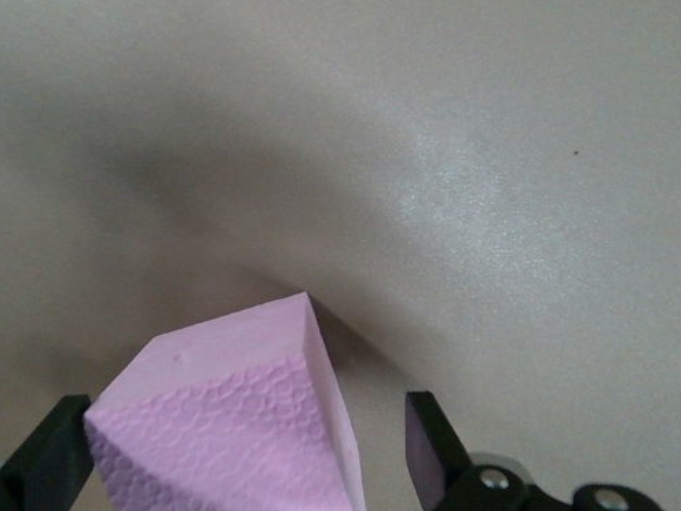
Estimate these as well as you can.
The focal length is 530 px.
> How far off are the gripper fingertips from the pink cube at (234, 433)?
38 mm
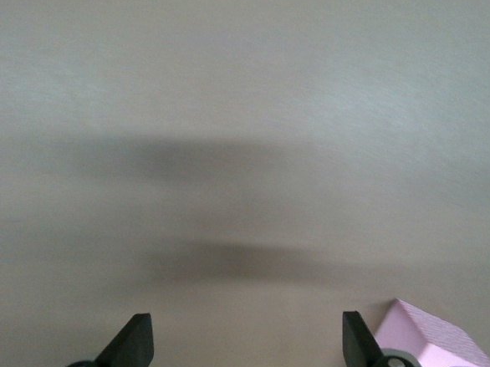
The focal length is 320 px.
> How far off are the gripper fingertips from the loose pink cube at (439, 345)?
132 mm
